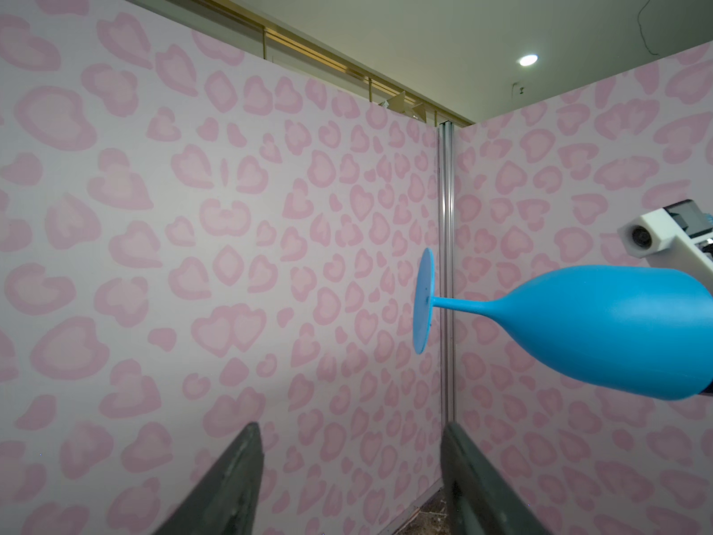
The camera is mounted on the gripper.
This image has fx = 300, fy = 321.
How much distance separates the camera from the spot at pixel 167,151? Answer: About 0.431 m
Compute the depth of the spot at pixel 492,232 in camera coordinates. Answer: About 0.793 m
What distance is the spot at pixel 252,158 from the camera at? Answer: About 0.517 m
Give me the depth of the spot at pixel 439,356. Answer: About 0.879 m
